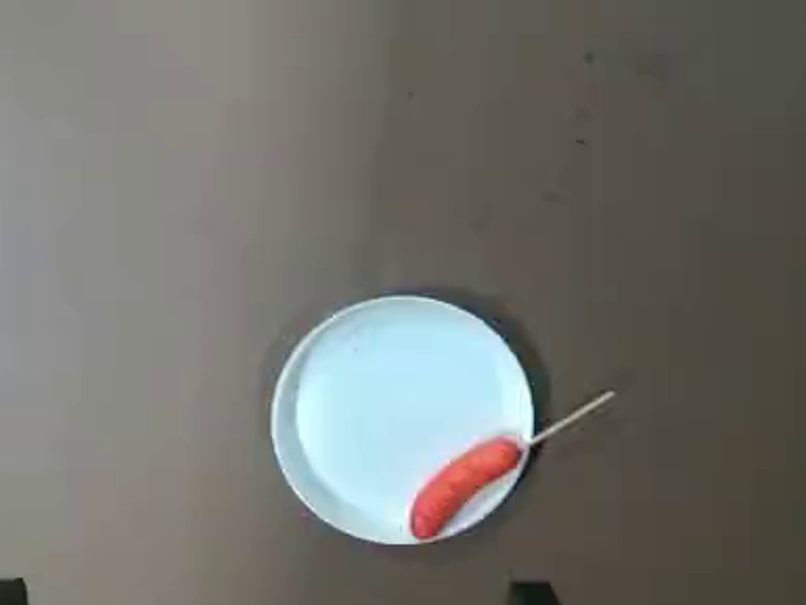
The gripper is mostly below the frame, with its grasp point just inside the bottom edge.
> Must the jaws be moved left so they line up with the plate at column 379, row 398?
No.
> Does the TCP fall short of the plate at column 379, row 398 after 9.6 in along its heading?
Yes.
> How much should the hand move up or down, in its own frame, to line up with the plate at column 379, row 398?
2.4 in down.
